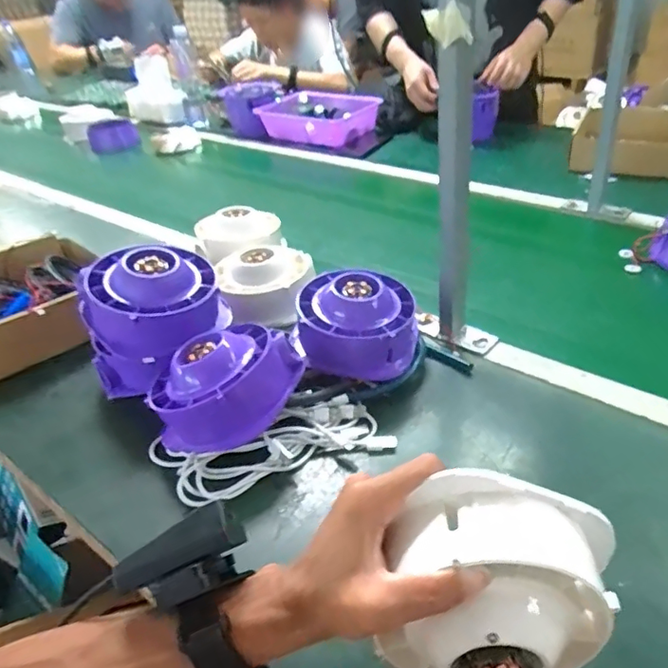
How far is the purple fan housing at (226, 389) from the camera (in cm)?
53.3
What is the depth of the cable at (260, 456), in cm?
51.8
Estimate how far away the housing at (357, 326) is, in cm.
59.9
